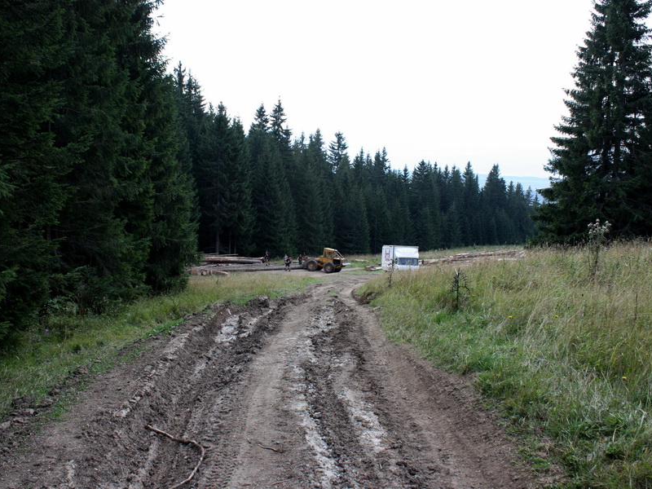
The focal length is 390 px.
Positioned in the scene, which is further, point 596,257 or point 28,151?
point 596,257

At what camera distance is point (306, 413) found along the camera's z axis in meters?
4.78

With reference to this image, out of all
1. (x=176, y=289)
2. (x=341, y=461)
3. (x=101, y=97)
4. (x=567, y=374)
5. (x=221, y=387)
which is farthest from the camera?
(x=176, y=289)

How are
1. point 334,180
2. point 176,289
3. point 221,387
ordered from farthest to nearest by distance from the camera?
point 334,180 → point 176,289 → point 221,387

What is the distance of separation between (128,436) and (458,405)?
3761 millimetres

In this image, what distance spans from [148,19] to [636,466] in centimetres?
1837

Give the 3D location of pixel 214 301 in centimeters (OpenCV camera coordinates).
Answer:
(-369, 188, 1288)

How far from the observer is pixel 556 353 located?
535cm

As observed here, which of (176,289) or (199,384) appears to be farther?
(176,289)

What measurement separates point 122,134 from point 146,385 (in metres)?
8.13

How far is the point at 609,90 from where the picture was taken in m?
19.6

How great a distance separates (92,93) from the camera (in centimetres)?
1085

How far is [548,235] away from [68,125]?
2252 cm

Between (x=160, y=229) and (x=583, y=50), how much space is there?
908 inches

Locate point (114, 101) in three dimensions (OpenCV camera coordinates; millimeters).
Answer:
(-6287, -4245, 11457)

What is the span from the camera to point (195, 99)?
184 ft

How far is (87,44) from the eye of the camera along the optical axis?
33.8 feet

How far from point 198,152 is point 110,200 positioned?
117ft

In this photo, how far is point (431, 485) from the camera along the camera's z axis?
341 cm

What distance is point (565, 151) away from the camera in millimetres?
21983

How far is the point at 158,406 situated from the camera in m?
4.96

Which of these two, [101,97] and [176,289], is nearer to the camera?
[101,97]

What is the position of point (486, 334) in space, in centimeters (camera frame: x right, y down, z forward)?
(270, 151, 672)
